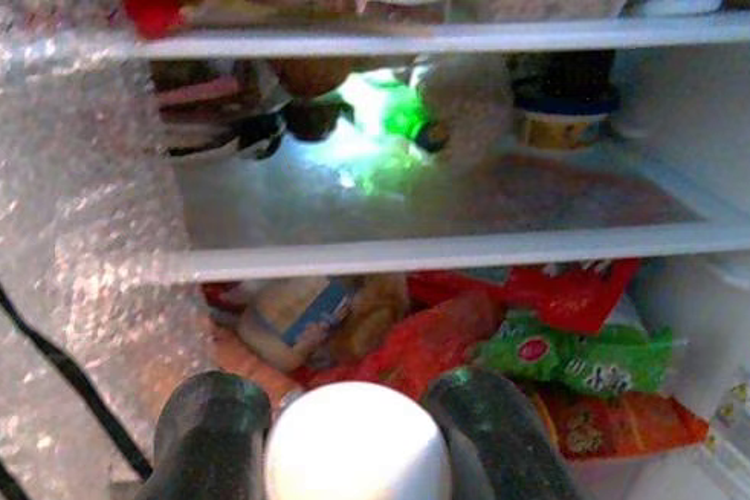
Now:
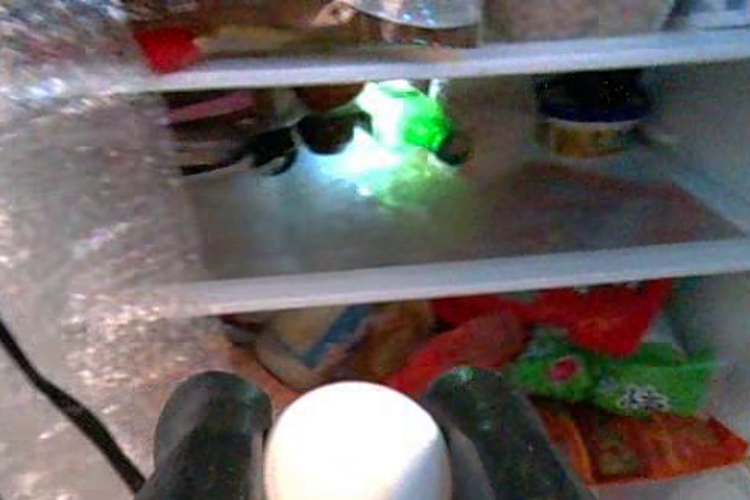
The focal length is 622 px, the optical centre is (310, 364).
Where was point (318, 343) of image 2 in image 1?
[297, 321]
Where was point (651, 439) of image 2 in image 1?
[616, 418]
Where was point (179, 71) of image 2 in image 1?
[166, 38]
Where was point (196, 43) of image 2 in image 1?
[182, 12]
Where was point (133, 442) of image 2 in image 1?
[113, 395]
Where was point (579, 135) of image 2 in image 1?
[552, 128]
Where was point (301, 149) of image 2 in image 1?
[286, 135]
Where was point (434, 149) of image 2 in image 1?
[413, 136]
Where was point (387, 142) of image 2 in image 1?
[369, 132]
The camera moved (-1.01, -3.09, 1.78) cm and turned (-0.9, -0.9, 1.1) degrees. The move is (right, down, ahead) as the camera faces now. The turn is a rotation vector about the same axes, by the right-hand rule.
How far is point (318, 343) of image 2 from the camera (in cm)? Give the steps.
Same point in image 1: (297, 321)
Lens distortion: small
Corrected for the turn = (297, 321) rotated by (0.9, 0.9, -1.1) degrees = (306, 311)
Disparity in y = 311 - 343 = -32 px
Pixels from centre = 311 - 364 = -53 px
Depth = (focal length * move down - pixels from centre * move ahead) / disparity = (622 * (-3.09) - (-53) * 1.78) / (-32) = (-1921.98 - (-94.34)) / (-32) = -1827.64 / (-32) = 57.1 cm
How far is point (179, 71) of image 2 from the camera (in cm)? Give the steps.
Same point in image 1: (166, 38)
Lens distortion: small
Corrected for the turn = (166, 38) rotated by (0.9, 0.9, -1.1) degrees = (169, 29)
Disparity in y = 29 - 71 = -42 px
Pixels from centre = 29 - 364 = -335 px
Depth = (focal length * move down - pixels from centre * move ahead) / disparity = (622 * (-3.09) - (-335) * 1.78) / (-42) = (-1921.98 - (-596.3)) / (-42) = -1325.68 / (-42) = 31.6 cm
